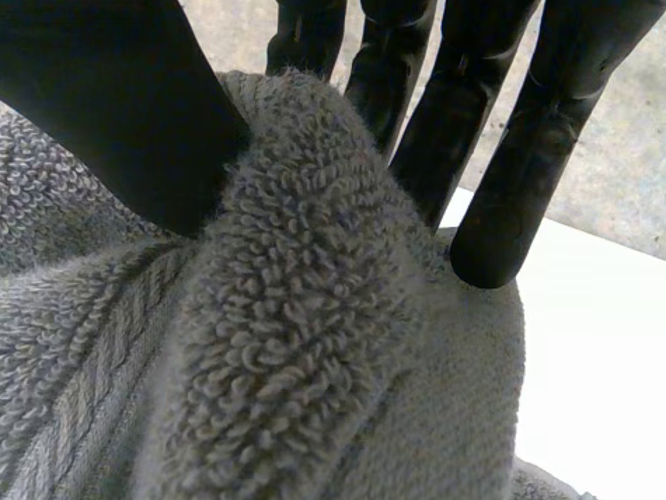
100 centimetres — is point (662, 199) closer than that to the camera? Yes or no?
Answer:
Yes.
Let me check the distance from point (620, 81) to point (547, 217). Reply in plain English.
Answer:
The estimated distance from point (547, 217) to point (620, 81) is 14.9 centimetres.
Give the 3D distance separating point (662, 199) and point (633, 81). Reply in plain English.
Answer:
Point (633, 81) lies at a distance from point (662, 199) of about 12.1 centimetres.
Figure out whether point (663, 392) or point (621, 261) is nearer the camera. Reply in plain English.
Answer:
Of point (621, 261) and point (663, 392), the one in front from the camera's view is point (663, 392).
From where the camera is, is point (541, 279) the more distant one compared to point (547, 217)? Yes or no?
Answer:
No.
